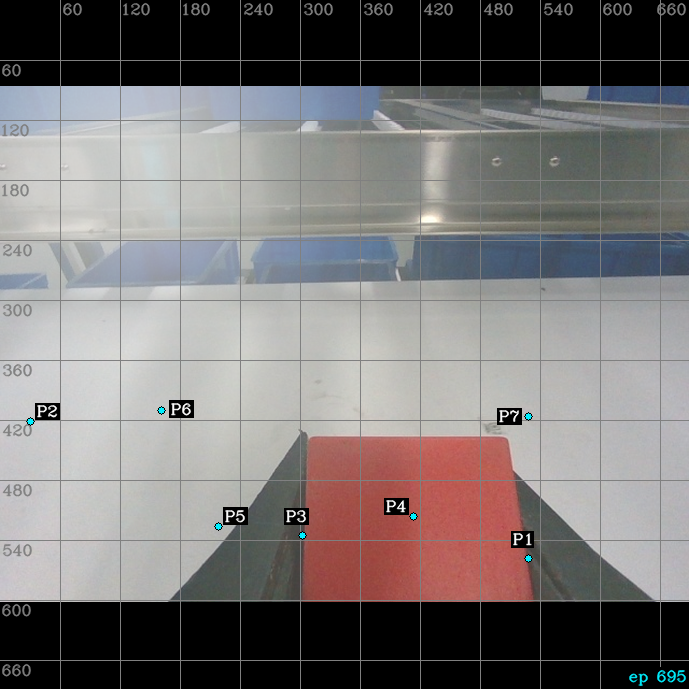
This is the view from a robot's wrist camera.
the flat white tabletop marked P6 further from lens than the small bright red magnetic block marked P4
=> yep
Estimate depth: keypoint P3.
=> ~67mm
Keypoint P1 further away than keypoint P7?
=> nope
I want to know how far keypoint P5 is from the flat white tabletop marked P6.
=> ~132mm
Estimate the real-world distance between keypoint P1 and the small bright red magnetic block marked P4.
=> ~18mm
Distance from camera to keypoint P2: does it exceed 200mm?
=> yep
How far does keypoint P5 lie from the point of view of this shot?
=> ~301mm
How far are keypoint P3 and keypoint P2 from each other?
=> ~410mm
